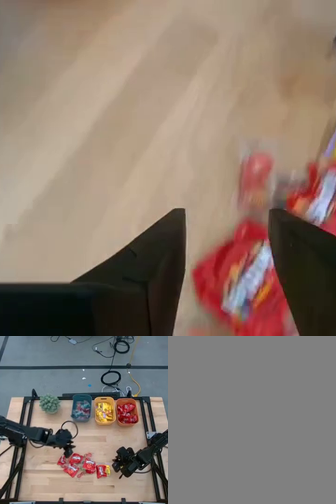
(1) Looking through the gripper camera, what's the vertical distance between the gripper's aim line and the red packet near <246, 272>? No need to be exact.
Solution: 8 centimetres down relative to the gripper axis.
(2) To center the gripper on the red packet near <246, 272>, go left or right?
Solution: I'm going with right.
(3) Forward gap along the approach axis between gripper tips and the red packet near <246, 272>? No need to be exact.
Solution: 8 centimetres more.
